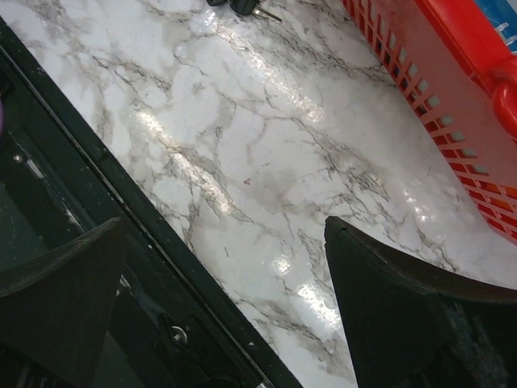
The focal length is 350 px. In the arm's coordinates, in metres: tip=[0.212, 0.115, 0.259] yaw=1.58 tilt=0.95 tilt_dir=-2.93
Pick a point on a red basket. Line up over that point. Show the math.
Red basket: pixel (465, 115)
Going straight down, the gripper lands at: (290, 206)
Gap right in the picture ≈ 0.128 m
Gap up in the picture ≈ 0.062 m
Picture right, in the arm's axes = (cos(yaw), sin(yaw)) = (cos(1.58), sin(1.58)) = (-0.009, 1.000)
Picture up, in the arm's axes = (-sin(yaw), cos(yaw)) = (-1.000, -0.009)
Move = gap right × picture right + gap up × picture up = 0.128 × (-0.009, 1.000) + 0.062 × (-1.000, -0.009) = (-0.063, 0.127) m
New position = tip + move = (0.212, 0.115) + (-0.063, 0.127) = (0.149, 0.242) m
Length of the move = √((-0.063)² + 0.127²) = 0.142 m
Lined up already (within 0.02 m)? 0.142 ≥ 0.02, so no
